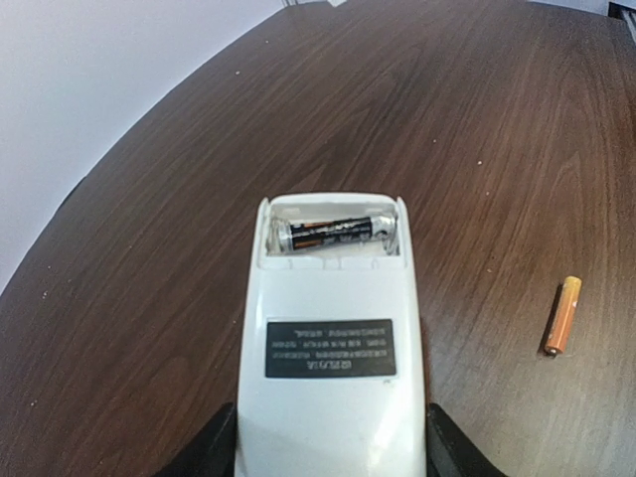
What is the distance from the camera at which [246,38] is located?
1.850 ft

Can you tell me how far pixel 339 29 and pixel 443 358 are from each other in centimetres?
49.2

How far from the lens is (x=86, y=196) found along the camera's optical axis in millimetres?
402

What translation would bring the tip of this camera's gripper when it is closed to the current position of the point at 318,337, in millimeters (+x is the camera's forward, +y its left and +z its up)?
(0, 3, 28)

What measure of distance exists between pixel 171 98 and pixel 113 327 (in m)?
0.422

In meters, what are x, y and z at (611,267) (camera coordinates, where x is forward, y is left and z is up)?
(0.148, -0.168, -0.011)

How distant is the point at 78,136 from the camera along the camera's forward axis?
0.432 m

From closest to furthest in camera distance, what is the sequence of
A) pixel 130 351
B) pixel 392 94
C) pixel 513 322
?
pixel 513 322 → pixel 130 351 → pixel 392 94

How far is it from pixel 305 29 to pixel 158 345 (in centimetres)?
53.1

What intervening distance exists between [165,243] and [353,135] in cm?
18.9

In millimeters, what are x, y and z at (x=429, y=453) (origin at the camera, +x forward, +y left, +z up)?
(82, -30, -59)

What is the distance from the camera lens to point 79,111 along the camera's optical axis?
0.420 metres

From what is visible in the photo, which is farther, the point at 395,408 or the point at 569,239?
the point at 569,239

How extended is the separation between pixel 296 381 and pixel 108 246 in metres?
0.313

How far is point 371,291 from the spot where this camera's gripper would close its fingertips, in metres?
0.043

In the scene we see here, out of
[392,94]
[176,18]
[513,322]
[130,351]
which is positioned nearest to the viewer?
[513,322]

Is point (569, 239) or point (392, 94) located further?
point (392, 94)

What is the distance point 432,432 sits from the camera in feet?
0.264

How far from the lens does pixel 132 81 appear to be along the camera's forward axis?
47.5 cm

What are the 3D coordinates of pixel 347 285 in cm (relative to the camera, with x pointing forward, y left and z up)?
(10.2, -0.6, -1.1)

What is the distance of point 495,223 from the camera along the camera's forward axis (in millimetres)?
189

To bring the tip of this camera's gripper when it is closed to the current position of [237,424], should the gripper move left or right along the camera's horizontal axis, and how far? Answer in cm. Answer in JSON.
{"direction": "left", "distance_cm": 2.7}

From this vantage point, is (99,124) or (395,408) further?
(99,124)

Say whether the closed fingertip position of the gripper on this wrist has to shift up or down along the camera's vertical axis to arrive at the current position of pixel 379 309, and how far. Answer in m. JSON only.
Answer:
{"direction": "up", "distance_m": 0.035}

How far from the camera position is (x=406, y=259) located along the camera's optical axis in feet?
0.349

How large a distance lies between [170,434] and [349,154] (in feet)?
0.796

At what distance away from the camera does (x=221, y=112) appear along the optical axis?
1.259 ft
